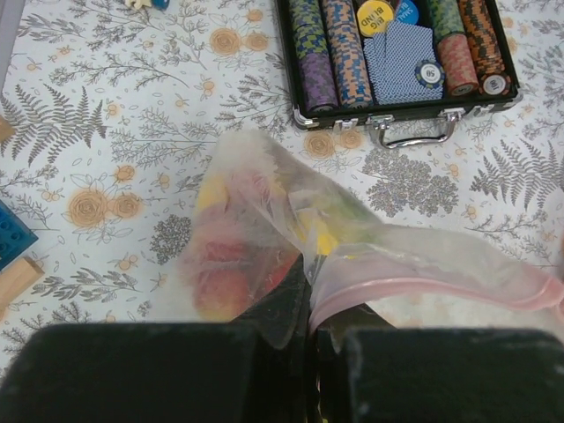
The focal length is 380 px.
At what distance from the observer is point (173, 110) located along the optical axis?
1.563 ft

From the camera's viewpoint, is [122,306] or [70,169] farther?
[70,169]

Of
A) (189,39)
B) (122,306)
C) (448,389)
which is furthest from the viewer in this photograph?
(189,39)

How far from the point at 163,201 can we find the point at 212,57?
0.194 meters

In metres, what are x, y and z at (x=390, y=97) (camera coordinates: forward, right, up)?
(0.464, 0.137, 0.143)

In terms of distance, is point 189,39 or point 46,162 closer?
point 46,162

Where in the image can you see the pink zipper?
(438, 285)

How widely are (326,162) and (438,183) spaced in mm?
148

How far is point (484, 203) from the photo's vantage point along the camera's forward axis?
0.468 meters

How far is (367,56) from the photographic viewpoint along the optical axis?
473mm

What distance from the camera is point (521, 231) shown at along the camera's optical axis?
0.462m

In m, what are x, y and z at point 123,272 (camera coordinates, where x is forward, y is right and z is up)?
(0.437, -0.174, -0.068)

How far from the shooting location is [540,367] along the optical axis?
30 millimetres

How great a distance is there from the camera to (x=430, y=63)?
472mm

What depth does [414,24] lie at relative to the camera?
0.500 meters

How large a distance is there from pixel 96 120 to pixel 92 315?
22.5 centimetres

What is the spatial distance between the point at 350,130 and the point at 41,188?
36.7 centimetres

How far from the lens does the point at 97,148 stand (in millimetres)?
464
